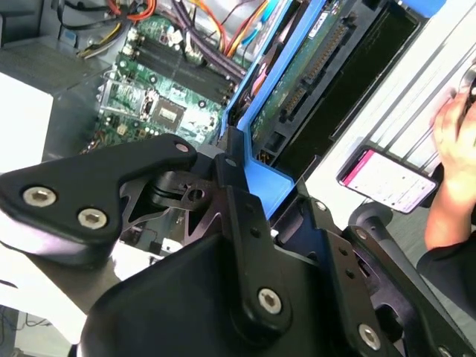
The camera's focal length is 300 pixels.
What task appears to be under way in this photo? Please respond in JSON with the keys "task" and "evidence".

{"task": "working on the inside of opened electronic equipment with a robotic gripper", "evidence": "the gripper is positioned over exposed circuit boards, cables and a blue part"}

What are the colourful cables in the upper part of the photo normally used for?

Such cables are normally used to carry electrical power or signals between components.

How wide do my fingers need to spread to hold the phone near (387,179), in inches? Digits only.

2.9

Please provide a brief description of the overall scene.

A black mechanical gripper fills the foreground and reaches toward a blue part within opened electronic equipment. Green circuit boards and colourful cables are exposed behind it. On the right, a person's hand and arm are visible near a phone with a lit screen.

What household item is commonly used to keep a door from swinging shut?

A doorstop.

